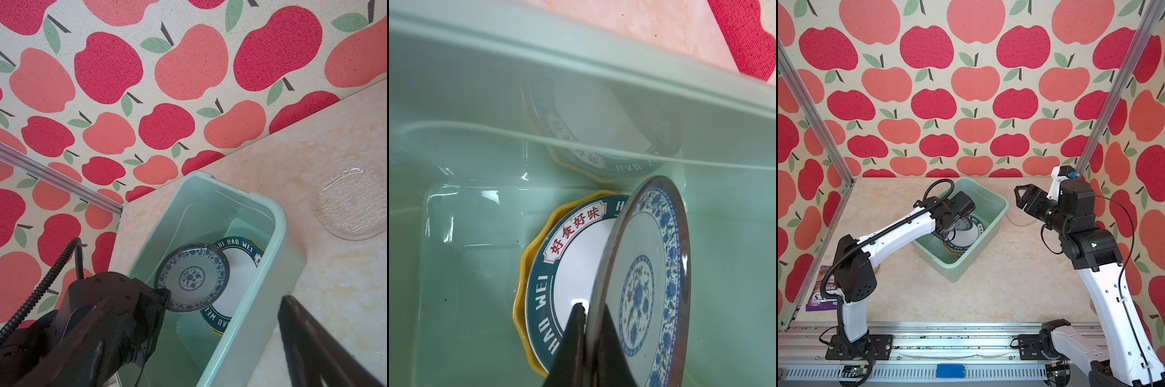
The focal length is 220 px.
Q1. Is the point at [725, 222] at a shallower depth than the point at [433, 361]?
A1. no

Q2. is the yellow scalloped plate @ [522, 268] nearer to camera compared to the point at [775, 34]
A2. yes

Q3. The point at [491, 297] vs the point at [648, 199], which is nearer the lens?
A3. the point at [648, 199]

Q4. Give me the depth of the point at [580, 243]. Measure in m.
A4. about 0.215 m

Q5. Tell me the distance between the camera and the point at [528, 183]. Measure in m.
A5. about 0.227 m

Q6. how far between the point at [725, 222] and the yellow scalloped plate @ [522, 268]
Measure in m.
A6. about 0.229 m

